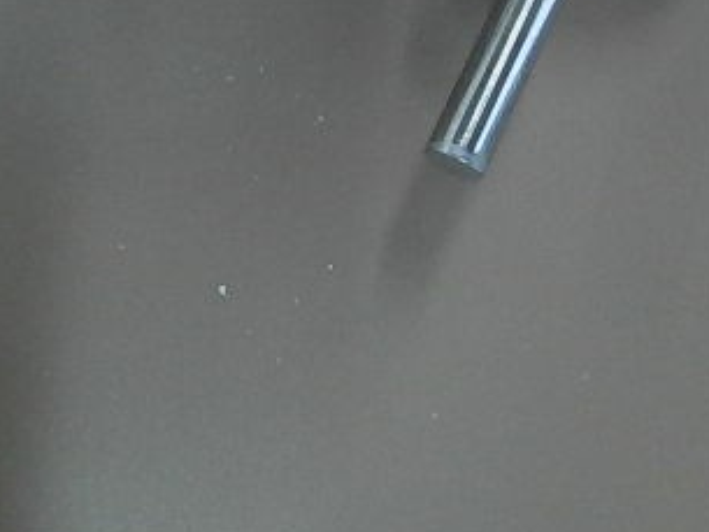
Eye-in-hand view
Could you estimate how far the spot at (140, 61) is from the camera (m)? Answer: Looks like 0.347 meters.
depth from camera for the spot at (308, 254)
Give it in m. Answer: Close to 0.360 meters.
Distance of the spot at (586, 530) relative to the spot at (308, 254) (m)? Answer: The distance is about 0.134 meters.
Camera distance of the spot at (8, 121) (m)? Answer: It's roughly 0.340 meters from the lens.
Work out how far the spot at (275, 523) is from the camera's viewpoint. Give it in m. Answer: Depth: 0.363 meters.
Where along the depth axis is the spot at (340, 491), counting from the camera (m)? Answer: I'd say 0.366 meters.
